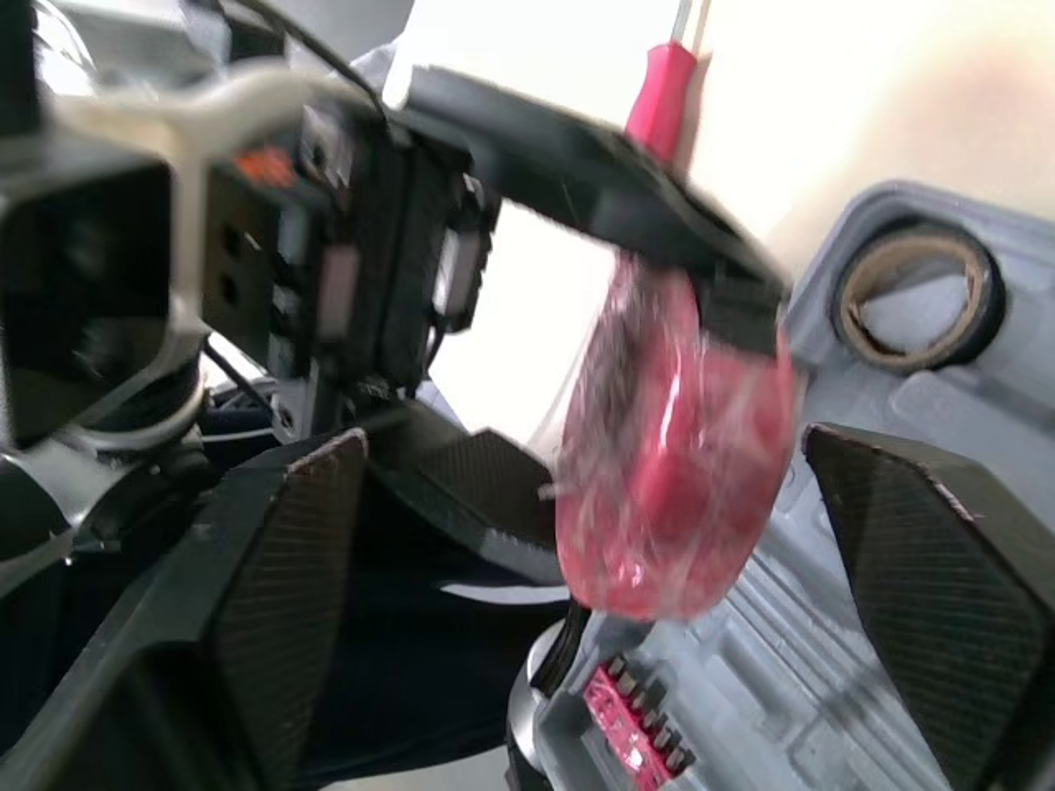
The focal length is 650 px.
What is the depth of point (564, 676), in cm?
25.7
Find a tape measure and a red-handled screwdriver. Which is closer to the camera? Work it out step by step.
Tape measure: at (668, 447), depth: about 8.4 cm
Red-handled screwdriver: at (668, 84), depth: about 27.3 cm
Depths: 8.4 < 27.3
Answer: tape measure
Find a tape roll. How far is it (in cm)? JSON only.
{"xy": [915, 297], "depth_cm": 18.4}
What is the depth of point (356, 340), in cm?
13.8
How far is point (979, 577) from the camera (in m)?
0.062
